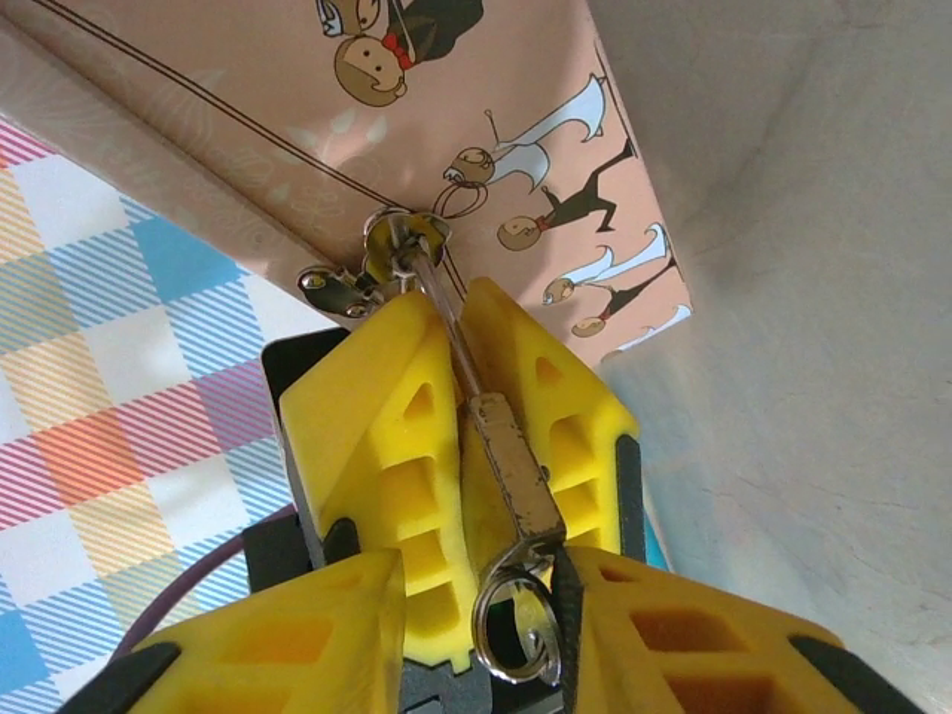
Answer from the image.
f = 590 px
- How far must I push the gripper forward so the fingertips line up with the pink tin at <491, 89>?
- About 6.1cm.
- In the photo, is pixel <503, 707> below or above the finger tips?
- Below.
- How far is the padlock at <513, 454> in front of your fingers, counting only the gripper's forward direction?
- About 0.7cm.
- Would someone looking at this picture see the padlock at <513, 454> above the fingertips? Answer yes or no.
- Yes.
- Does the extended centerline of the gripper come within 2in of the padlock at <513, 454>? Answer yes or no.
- Yes.
